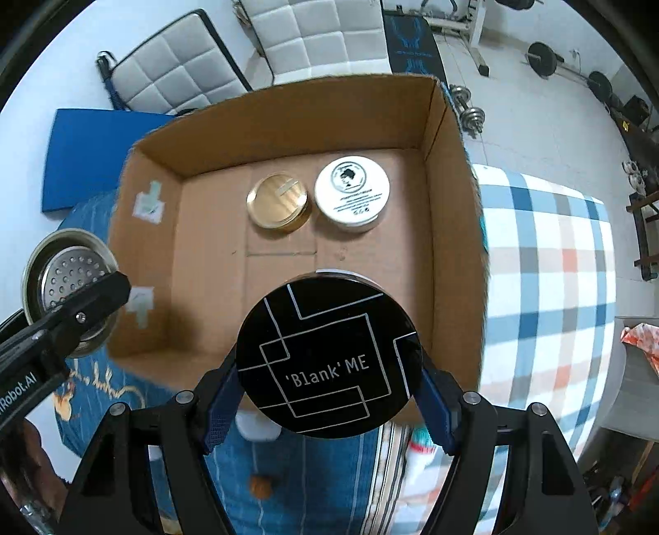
**Find which of pixel [307, 99] and pixel [297, 254] lies farther from the camera.
[A] pixel [297, 254] [B] pixel [307, 99]**
A

**What is the Euclidean distance between pixel [234, 451] and pixel [307, 99]?
[A] 410 mm [B] 208 mm**
A

**In this picture, how far from the camera is pixel [234, 451]?
[A] 263 mm [B] 496 mm [C] 935 mm**
A

**Under 490 mm from the camera, pixel [168, 224]?
[A] No [B] Yes**
B

**From the viewpoint of this shot, is pixel [425, 189] under 380 mm away?
[A] Yes [B] No**
A

**Estimate the distance from the camera to pixel [323, 295].
[A] 39 mm [B] 18 mm [C] 8 mm [D] 86 mm**
D

**Estimate the true distance between pixel [425, 189] and pixel [168, 224].
[A] 590 mm [B] 321 mm**
B

**Could you estimate how far pixel [239, 168] is from the camera?
[A] 288 mm [B] 91 mm [C] 51 mm [D] 162 mm**
A

